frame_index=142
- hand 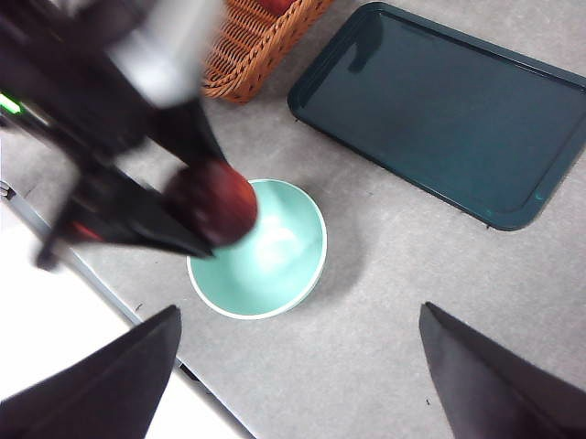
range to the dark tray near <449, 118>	39.1 centimeters
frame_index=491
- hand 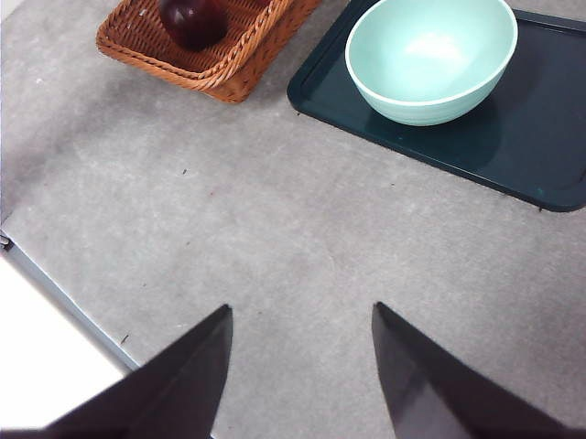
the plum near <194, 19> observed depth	41.4 centimeters
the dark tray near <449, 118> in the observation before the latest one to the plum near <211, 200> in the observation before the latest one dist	26.6 centimeters
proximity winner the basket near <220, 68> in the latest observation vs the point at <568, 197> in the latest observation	the point at <568, 197> in the latest observation
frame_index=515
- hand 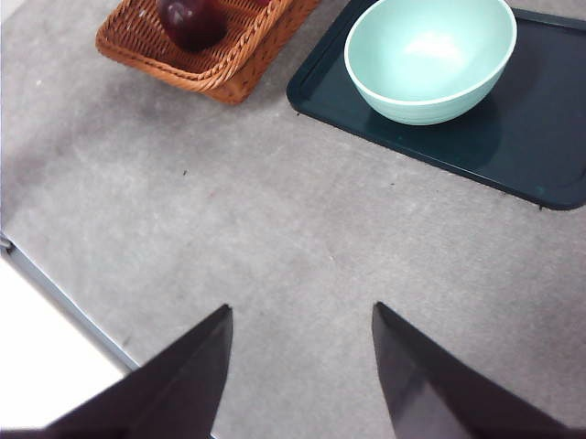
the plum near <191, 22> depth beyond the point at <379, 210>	9.5 centimeters
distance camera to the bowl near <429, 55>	35.9 centimeters
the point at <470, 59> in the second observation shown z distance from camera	33.5 centimeters
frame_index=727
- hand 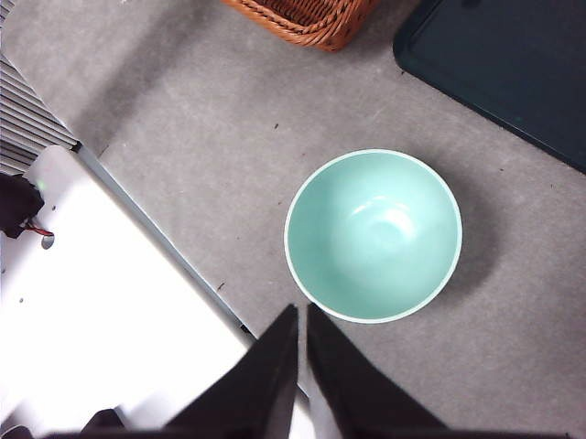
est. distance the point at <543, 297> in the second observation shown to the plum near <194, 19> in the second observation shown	39.0 centimeters
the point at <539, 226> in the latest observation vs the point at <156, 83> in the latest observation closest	the point at <539, 226> in the latest observation
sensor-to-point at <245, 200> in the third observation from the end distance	36.0 centimeters
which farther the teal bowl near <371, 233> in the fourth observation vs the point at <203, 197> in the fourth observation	the point at <203, 197> in the fourth observation
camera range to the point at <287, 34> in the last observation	33.3 centimeters
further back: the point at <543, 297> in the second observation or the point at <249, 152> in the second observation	the point at <249, 152> in the second observation
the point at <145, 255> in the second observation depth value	36.7 centimeters
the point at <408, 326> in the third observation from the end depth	10.5 centimeters
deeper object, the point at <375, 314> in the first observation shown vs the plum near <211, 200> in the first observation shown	the point at <375, 314> in the first observation shown
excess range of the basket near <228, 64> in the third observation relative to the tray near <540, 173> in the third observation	5.6 centimeters
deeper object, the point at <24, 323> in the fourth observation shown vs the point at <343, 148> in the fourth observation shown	the point at <24, 323> in the fourth observation shown
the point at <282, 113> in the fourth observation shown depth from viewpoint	39.2 centimeters
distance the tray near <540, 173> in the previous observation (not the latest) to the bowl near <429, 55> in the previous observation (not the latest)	14.1 centimeters
